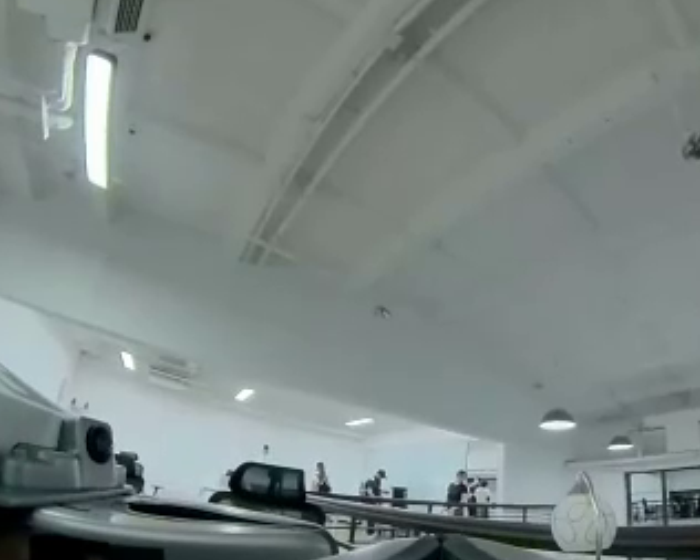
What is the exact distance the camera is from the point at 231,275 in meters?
3.942

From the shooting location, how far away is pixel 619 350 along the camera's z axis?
11.521 ft

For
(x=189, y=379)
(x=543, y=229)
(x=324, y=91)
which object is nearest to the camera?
(x=324, y=91)

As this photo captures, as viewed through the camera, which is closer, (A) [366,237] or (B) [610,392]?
(A) [366,237]

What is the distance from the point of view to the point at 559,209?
8.714 ft

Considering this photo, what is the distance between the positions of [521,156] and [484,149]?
300mm

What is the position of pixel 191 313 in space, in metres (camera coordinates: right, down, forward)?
(-1.819, 0.309, 3.909)

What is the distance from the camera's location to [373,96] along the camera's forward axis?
2340 millimetres

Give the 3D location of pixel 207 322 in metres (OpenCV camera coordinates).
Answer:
(-1.651, 0.421, 3.932)

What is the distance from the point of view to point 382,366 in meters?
4.127

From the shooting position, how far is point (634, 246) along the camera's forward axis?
2550 mm

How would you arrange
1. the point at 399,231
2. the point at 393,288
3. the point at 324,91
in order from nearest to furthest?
1. the point at 324,91
2. the point at 399,231
3. the point at 393,288

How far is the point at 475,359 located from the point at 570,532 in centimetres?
415.3

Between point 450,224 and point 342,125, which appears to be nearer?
point 342,125

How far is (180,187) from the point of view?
3.379 meters

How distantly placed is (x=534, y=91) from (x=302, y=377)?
3657 millimetres

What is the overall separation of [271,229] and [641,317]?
4.257 meters

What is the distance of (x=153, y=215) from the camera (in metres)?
3.777

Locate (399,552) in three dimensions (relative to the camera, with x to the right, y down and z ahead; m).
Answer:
(0.011, 0.079, 0.077)

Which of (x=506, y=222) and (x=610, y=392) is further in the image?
(x=610, y=392)

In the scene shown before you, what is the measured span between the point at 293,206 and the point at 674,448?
6533mm

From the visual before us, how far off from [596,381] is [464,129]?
13.990 feet

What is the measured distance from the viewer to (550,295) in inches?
131.71
